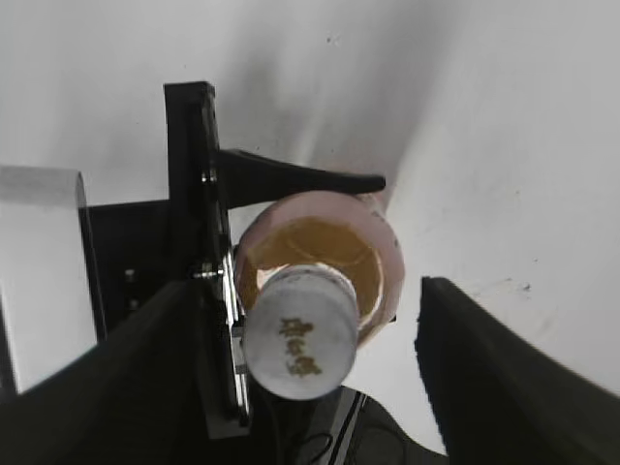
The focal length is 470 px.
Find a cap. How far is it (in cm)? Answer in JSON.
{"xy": [300, 344], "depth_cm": 11.4}
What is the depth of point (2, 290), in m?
0.12
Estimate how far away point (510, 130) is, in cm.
30.9
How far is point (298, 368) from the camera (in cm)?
11.5
